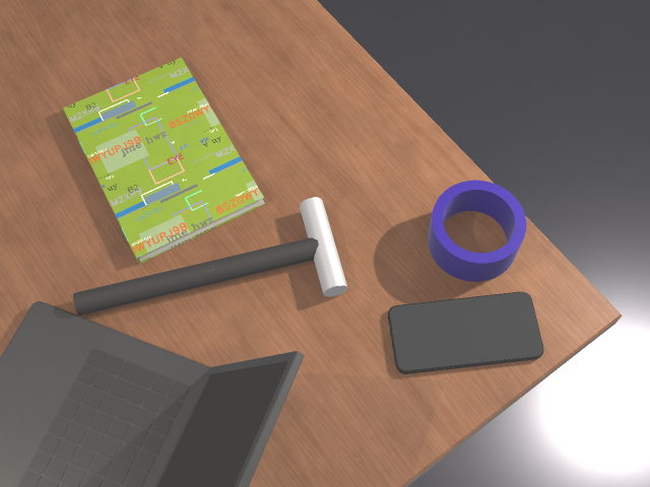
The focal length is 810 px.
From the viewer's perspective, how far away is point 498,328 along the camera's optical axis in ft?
2.79

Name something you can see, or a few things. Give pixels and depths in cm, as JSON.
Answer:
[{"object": "hammer", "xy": [232, 268], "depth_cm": 86.9}, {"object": "book", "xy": [163, 159], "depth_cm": 94.1}, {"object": "phone", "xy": [464, 333], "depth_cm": 84.8}]

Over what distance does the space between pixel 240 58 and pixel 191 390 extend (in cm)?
43.2

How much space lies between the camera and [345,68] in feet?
3.33

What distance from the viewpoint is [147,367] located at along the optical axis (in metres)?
0.83

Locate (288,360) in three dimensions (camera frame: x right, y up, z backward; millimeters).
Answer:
(-30, -97, -671)

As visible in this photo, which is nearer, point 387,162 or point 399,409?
point 399,409

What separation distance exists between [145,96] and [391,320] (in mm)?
405

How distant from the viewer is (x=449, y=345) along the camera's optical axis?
0.84 meters

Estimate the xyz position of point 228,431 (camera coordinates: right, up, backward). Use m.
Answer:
(-0.083, -0.162, -0.698)

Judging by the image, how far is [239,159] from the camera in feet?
3.08

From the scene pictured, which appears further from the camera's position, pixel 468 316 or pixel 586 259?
pixel 586 259

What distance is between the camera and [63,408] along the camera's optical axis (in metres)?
0.82

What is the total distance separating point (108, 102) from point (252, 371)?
0.43m

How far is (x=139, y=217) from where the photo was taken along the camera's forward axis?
2.979ft

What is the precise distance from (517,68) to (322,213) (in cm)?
101.8

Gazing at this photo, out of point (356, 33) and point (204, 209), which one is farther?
point (356, 33)

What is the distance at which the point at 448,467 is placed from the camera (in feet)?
4.55
